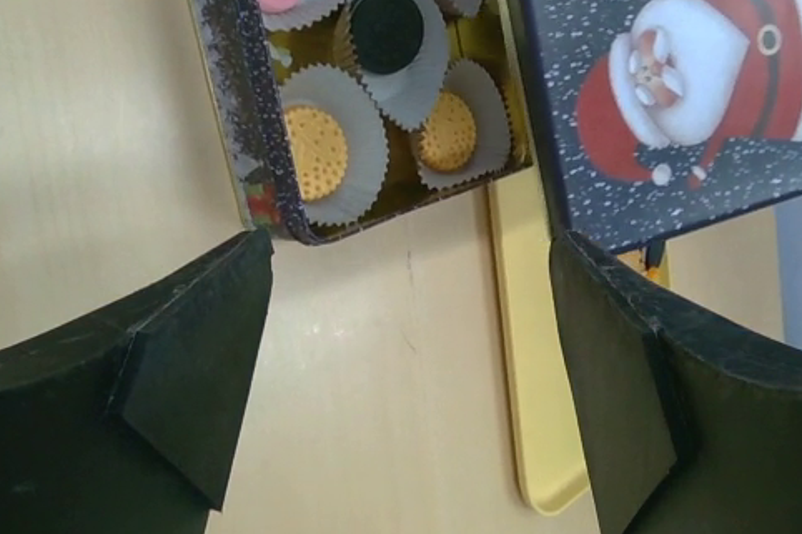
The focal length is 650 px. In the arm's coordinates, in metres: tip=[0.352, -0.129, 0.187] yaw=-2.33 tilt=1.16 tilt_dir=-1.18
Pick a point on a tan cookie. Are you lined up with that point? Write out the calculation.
Tan cookie: pixel (318, 140)
Spot straight below the gripper: (140, 240)
Error right in the picture: about 0.077 m
Error up in the picture: about 0.048 m
Picture right, in the arm's axes = (cos(yaw), sin(yaw)) = (cos(-2.33), sin(-2.33)) = (-0.688, -0.725)
Picture up, in the arm's axes = (-sin(yaw), cos(yaw)) = (0.725, -0.688)
Move = error right * picture right + error up * picture up = 0.077 * (-0.688, -0.725) + 0.048 * (0.725, -0.688) = (-0.018, -0.089) m
Goal = tip + move = (0.352, -0.129) + (-0.018, -0.089) = (0.334, -0.218) m
Distance to move = sqrt((-0.018)^2 + (-0.089)^2) = 0.091 m
Lined up (within 0.02 m)? 0.091 >= 0.02, so no
